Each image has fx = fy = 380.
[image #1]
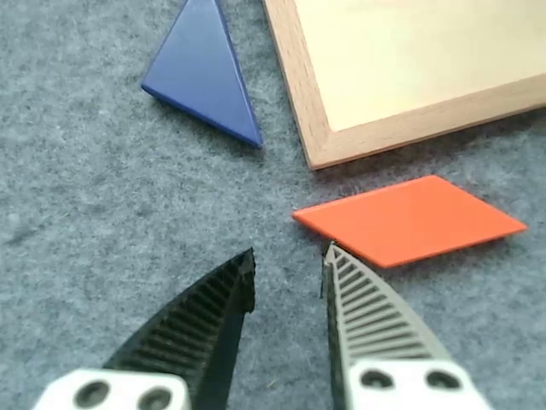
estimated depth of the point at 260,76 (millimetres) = 139
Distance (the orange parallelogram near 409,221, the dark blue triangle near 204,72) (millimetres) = 83
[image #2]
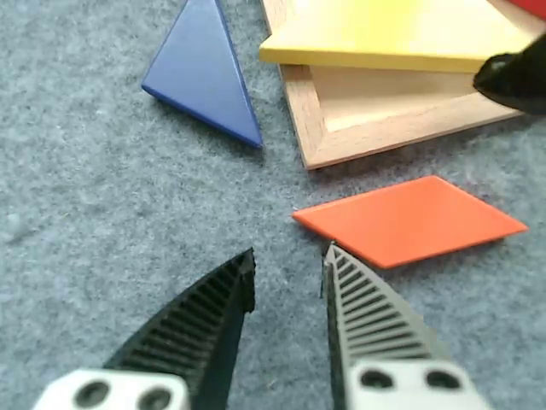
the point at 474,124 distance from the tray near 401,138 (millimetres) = 25
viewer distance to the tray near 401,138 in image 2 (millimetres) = 126
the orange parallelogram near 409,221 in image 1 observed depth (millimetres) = 123
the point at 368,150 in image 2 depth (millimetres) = 126
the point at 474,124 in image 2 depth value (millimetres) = 127
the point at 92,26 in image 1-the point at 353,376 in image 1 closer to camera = point at 353,376 in image 1
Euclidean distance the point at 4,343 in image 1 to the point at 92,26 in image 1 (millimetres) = 118
